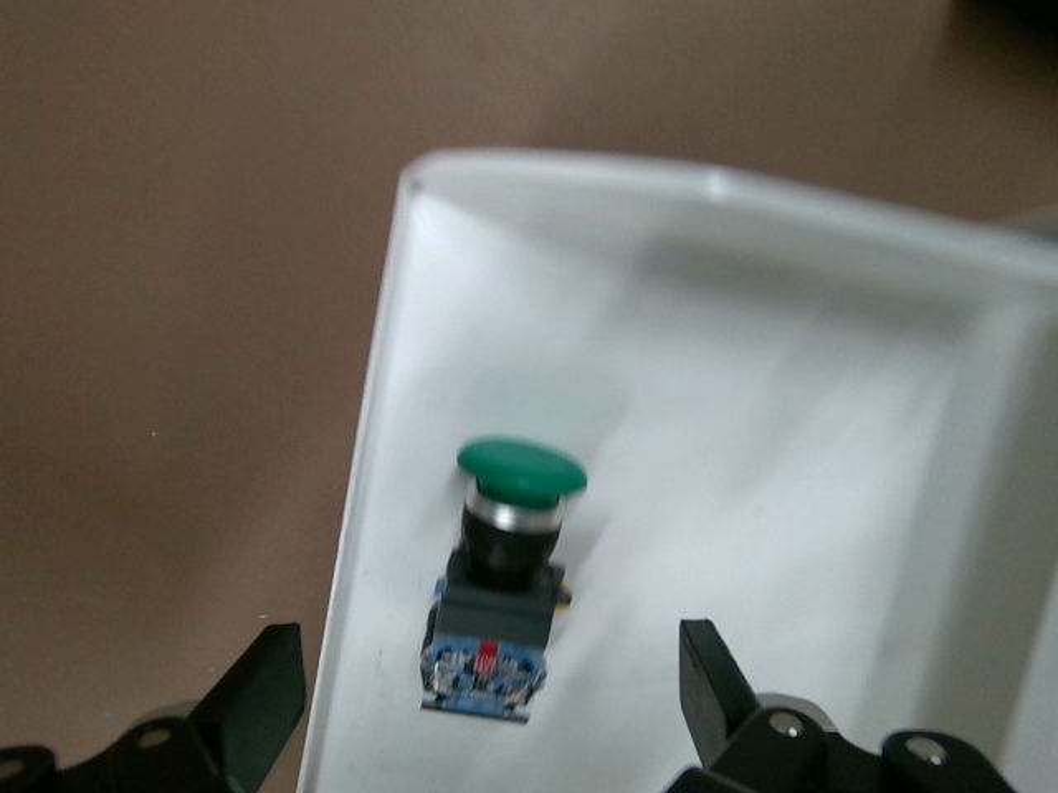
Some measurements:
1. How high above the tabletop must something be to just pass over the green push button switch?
6.7 centimetres
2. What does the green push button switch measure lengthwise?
4.7 centimetres
